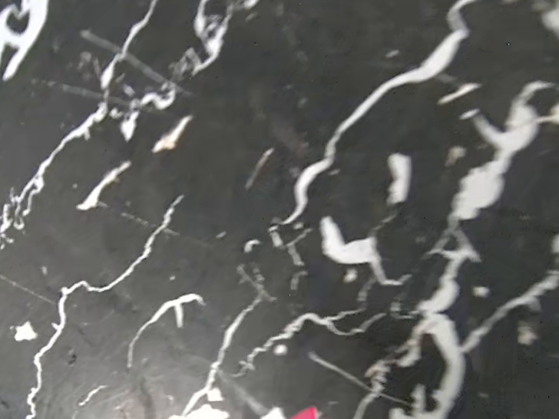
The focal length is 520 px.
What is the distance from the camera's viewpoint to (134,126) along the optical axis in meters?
0.146

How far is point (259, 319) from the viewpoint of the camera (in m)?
0.136

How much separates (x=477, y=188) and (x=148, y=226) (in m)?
0.087

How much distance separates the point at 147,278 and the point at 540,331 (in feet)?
0.339

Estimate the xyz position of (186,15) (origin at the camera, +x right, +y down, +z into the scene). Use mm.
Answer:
(-24, -46, 146)

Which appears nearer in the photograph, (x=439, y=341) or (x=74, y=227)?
(x=439, y=341)

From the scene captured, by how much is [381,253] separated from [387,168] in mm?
20

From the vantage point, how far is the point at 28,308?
5.84 inches

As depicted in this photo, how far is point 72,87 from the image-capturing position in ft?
0.493

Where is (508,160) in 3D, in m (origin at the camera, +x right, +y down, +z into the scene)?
(0.057, -0.011, 0.128)

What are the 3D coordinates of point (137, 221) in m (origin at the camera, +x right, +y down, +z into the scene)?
(-0.038, 0.004, 0.144)

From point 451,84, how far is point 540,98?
2.1 cm

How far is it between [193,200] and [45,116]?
4.8cm

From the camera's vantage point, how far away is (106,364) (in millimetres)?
143

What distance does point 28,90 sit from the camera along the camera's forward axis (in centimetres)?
15.3

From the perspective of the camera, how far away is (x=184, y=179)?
142 millimetres

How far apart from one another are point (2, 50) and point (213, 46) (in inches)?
2.38

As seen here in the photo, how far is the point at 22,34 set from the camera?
154 mm

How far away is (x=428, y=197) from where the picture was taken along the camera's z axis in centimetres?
13.1

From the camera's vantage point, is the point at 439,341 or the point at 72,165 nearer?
the point at 439,341
